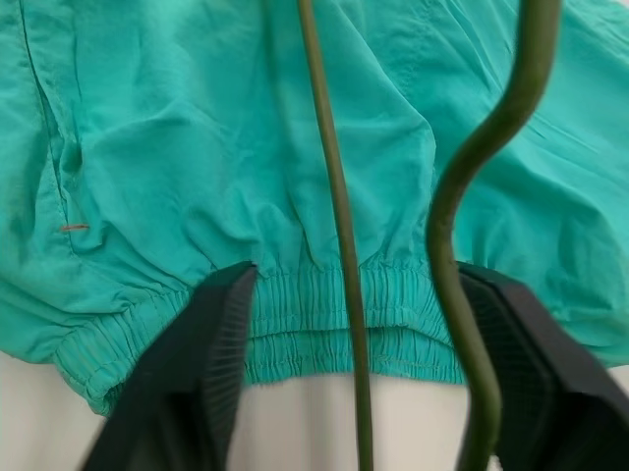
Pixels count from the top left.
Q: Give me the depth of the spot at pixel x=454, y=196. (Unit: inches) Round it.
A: 3in
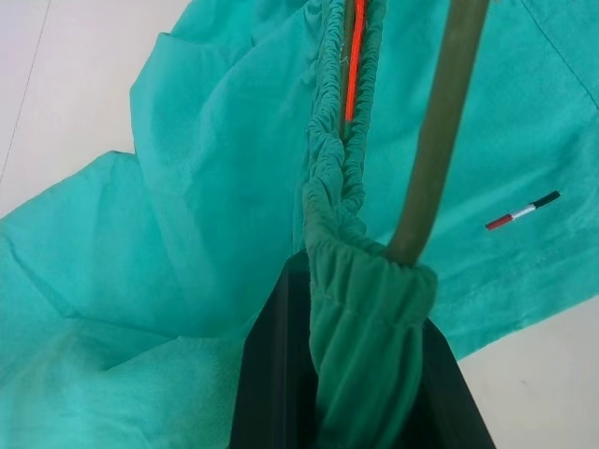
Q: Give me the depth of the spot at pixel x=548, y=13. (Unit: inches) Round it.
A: 7in
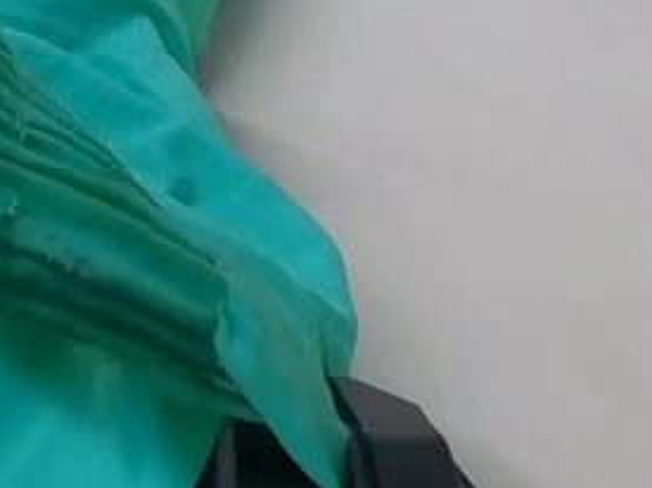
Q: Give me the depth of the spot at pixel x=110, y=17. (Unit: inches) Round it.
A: 9in
